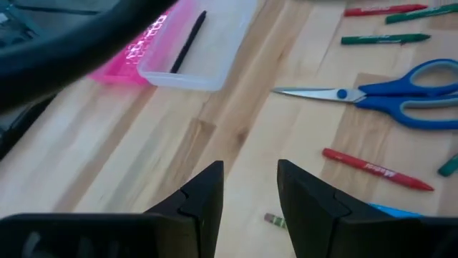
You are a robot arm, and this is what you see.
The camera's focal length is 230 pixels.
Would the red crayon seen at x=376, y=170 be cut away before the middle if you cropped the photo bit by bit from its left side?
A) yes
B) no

B

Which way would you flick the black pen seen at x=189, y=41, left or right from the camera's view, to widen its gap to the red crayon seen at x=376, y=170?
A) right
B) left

B

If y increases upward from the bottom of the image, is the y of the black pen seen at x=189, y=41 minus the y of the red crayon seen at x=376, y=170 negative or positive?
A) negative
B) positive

B

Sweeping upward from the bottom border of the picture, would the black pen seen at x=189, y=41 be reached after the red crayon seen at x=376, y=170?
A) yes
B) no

A

